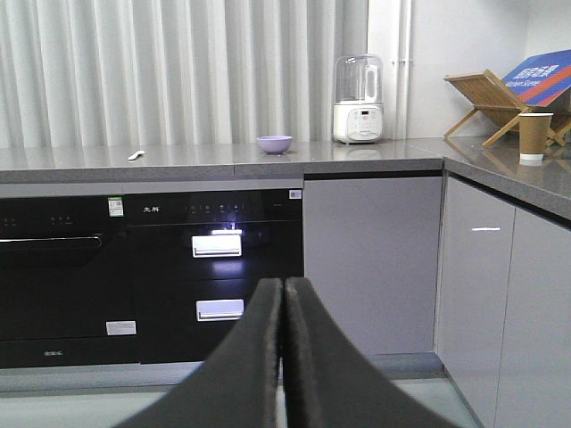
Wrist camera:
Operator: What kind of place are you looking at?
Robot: It looks like a kitchen with a long counter above black and grey cabinet fronts.
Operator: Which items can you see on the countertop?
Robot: bowl, white appliance, wooden rack, cup, small white object
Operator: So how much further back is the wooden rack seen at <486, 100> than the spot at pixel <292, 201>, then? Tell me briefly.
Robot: by 0.30 m
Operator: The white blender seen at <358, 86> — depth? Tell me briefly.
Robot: 1.86 m or so.
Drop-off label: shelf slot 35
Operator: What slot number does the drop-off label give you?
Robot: The label gives slot number 35.
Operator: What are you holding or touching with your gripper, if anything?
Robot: nothing visible
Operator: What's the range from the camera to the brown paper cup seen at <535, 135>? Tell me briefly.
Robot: Looks like 1.26 m.
